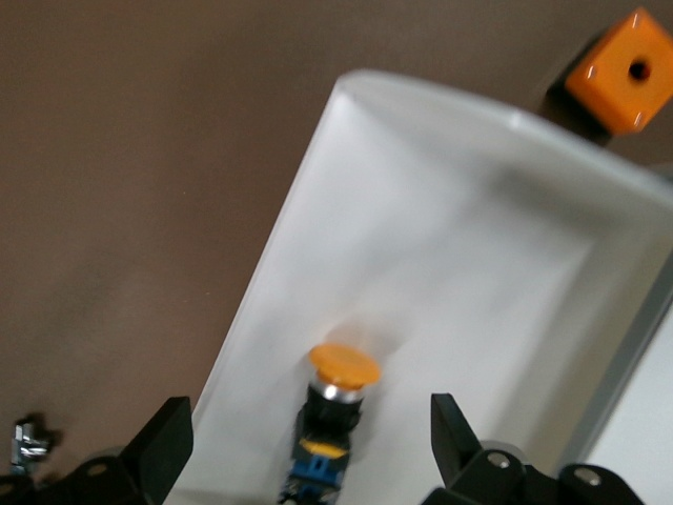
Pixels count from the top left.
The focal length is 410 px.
Input: I need to know if the button at [345, 366] is closer than 30cm to the camera. Format: JSON
Output: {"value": true}
Input: Which of these two is further from the camera: point [22, 188], the drawer floor at [453, 243]? Format: JSON
Output: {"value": "point [22, 188]"}
Input: Tell me the distance from the camera to point [484, 225]. I need it in centimetres. Format: JSON
Output: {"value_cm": 22.9}
